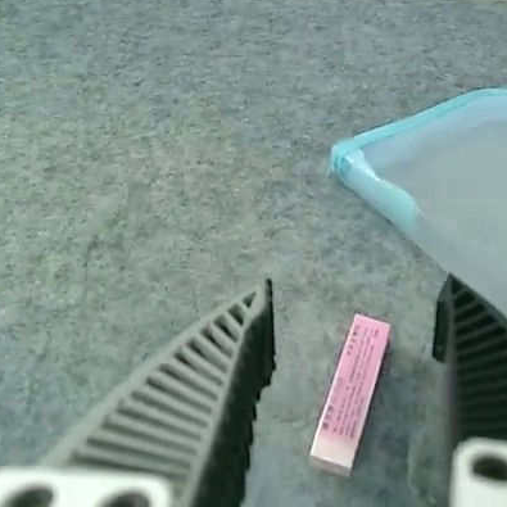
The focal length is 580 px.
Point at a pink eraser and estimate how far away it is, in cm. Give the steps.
Location: (352, 392)
Edge pixels: (327, 470), (373, 319)
Size in the image = sqrt((373 - 327)^2 + (470 - 319)^2) = 158 px
True size: about 5.5 cm
Depth = focal length * true size / size in the image = 580 * 5.5 / 158 = 20.2 cm
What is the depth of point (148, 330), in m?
0.239
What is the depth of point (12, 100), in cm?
32.5
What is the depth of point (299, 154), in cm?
29.6
